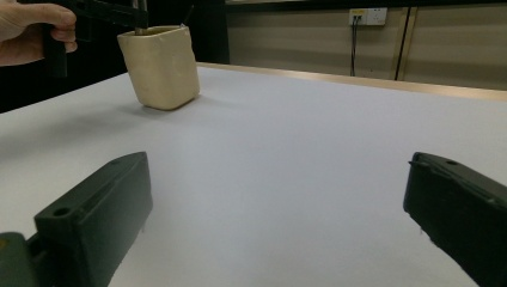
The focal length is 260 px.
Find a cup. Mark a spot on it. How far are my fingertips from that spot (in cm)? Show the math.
Where the fingertips would meet: at (273, 158), depth ≈ 11.2 cm
Cup: at (159, 56), depth ≈ 34.7 cm
Ahead = object depth - fingertip depth = 34.7 - 11.2 = 23.5 cm
Right of the fingertips ≈ -13.4 cm
Down from the fingertips ≈ -12.2 cm
Distance = √(ahead² + right² + down²) = √(23.5² + (-13.4)² + (-12.2)²) = 29.7 cm
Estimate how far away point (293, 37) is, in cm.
152.1
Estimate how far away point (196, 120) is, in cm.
35.8
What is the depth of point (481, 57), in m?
1.15
